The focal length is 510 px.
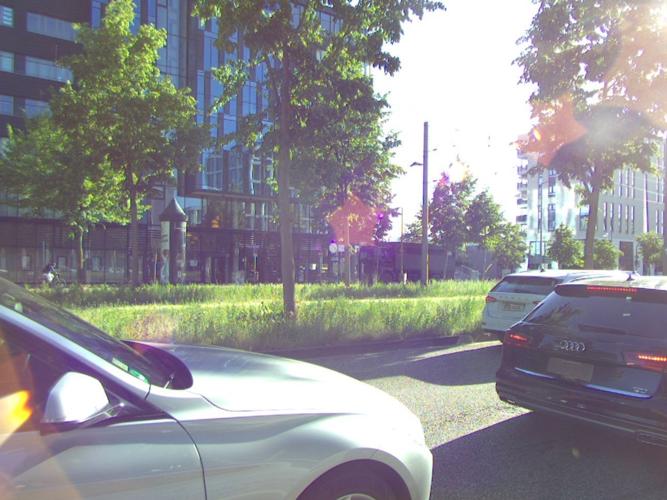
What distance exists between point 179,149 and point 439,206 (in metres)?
31.4

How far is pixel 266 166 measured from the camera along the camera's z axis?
9.15m

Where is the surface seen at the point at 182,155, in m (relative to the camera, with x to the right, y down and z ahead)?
(-5.67, -3.40, 18.61)

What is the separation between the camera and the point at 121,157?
18039mm

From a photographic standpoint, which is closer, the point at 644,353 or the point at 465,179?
the point at 644,353

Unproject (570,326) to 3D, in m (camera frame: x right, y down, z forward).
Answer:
(2.00, 0.63, 4.56)

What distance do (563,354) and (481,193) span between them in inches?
1032

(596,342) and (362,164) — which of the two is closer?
(596,342)

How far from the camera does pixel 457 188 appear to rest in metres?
45.5

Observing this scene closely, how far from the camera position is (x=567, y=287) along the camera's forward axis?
16.5ft

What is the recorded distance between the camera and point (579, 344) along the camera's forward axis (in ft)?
14.1

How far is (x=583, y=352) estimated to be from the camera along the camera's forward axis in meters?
4.35

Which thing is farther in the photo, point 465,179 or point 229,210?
point 229,210

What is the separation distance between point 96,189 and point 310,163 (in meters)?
13.7

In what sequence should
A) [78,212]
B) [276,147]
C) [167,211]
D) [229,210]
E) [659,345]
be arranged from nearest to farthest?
[659,345] → [276,147] → [78,212] → [167,211] → [229,210]

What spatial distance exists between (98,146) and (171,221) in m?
11.9

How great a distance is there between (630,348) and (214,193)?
46.7m

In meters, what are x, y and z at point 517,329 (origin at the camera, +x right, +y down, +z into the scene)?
(1.71, 0.72, 4.95)

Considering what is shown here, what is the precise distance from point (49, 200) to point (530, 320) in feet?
82.9

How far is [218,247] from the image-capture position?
46714mm

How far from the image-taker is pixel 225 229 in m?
47.2

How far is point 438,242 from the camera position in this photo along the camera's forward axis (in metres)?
48.7

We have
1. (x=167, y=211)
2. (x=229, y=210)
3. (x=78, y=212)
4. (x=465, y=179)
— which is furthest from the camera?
(x=229, y=210)
